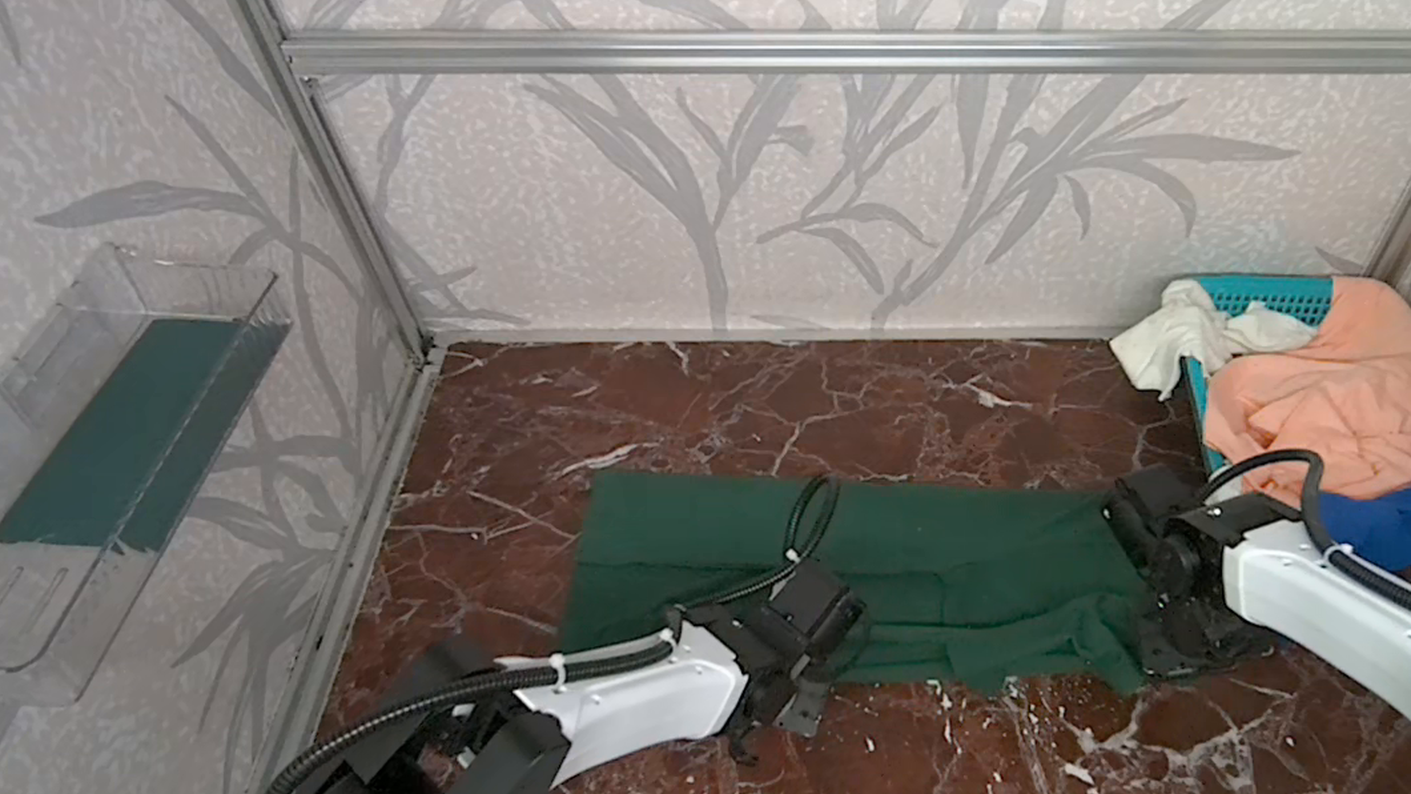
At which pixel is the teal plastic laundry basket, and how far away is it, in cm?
(1311, 296), 116.7 cm
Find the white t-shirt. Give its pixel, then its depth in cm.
(1185, 335), 109.4 cm
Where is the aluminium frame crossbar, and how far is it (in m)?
(1401, 53), 0.971 m
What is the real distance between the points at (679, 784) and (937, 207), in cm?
68.6
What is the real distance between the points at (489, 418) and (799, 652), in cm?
61.1
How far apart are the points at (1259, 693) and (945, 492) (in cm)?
37.6
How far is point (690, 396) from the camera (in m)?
1.190
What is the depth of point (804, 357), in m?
1.232
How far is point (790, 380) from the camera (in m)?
1.208
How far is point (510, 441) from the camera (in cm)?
114.3
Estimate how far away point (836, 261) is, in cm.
120.6
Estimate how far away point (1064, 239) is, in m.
1.186
